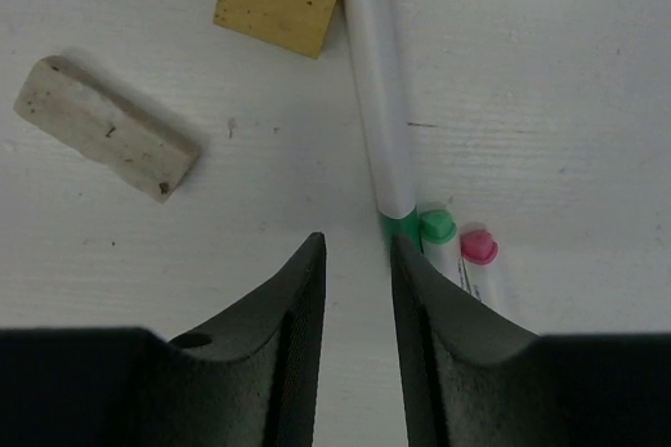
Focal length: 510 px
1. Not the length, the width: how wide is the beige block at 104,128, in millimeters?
Roughly 23 millimeters.
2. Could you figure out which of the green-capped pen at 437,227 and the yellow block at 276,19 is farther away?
The green-capped pen.
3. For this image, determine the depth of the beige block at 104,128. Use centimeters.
Roughly 15.7 centimeters.
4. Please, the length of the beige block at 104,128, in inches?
Roughly 2.2 inches.
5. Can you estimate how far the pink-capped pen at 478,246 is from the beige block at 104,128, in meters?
Roughly 0.128 meters.
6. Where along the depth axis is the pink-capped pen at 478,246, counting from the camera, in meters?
Roughly 0.176 meters.
